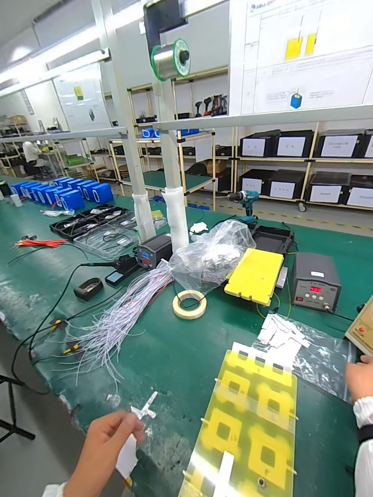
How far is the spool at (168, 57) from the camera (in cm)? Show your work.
Edges: (175, 40), (175, 78)
Actual size ≈ 9.7 cm
Size in pixels = 78 − 40 = 38 px
Focal length ≈ 210 px
Depth = focal length × actual size / size in pixels = 210 × 9.7 / 38 = 53.6 cm
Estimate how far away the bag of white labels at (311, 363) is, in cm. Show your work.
Edges: (252, 345), (349, 394)
Actual size ≈ 30.4 cm
Size in pixels = √((349 − 252)² + (394 − 345)²) = 109 px
Depth = focal length × actual size / size in pixels = 210 × 30.4 / 109 = 58.6 cm
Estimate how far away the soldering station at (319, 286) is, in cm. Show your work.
Edges: (316, 253), (316, 310)
Actual size ≈ 19.8 cm
Size in pixels = 310 − 253 = 57 px
Depth = focal length × actual size / size in pixels = 210 × 19.8 / 57 = 72.9 cm
